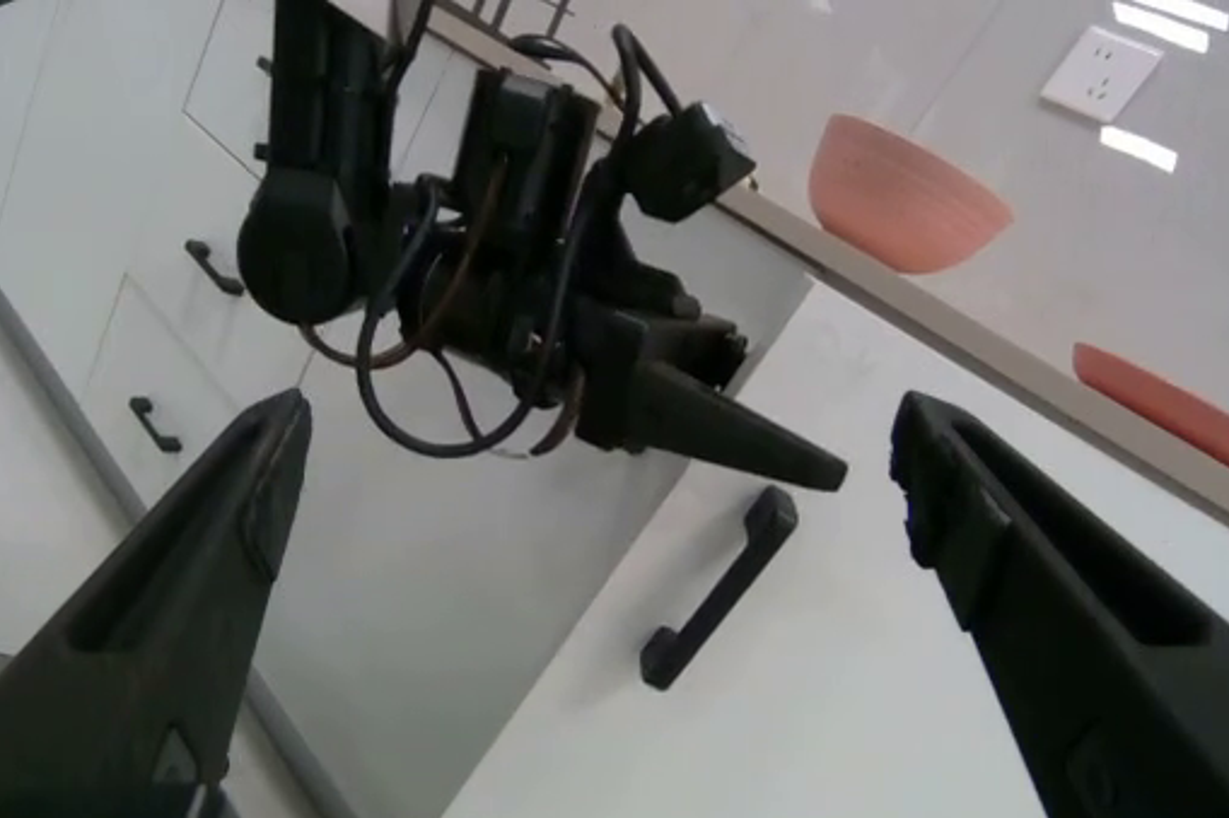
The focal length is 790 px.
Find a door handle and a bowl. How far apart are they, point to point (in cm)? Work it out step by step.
Door handle: pixel (199, 249), depth ≈ 94.6 cm
Bowl: pixel (897, 201), depth ≈ 52.2 cm
Gap across the image ≈ 65.9 cm
Depth gap = 94.6 - 52.2 = 42.4 cm
Distance = √(gap across the image² + depth gap²) = √(65.9² + 42.4²) = 78.4 cm
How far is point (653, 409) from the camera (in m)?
0.274
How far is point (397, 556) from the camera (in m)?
0.753
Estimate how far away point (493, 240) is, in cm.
32.5
